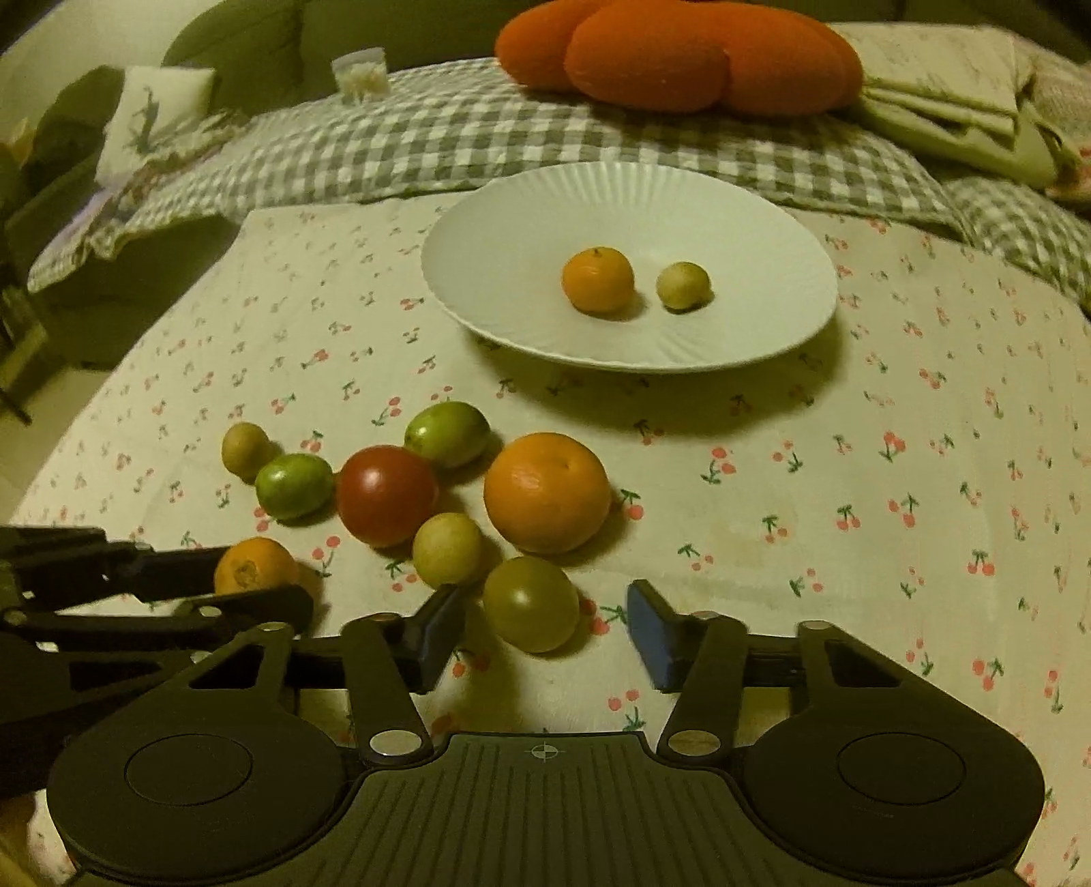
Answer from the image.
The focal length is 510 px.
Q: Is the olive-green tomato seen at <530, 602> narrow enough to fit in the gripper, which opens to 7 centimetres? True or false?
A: true
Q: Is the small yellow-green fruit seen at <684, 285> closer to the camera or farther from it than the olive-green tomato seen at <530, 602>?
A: farther
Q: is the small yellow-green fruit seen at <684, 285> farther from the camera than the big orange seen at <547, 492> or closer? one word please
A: farther
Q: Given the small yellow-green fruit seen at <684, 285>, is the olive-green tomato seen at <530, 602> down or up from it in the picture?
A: down
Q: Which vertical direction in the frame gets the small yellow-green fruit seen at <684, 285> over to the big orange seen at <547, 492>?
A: down
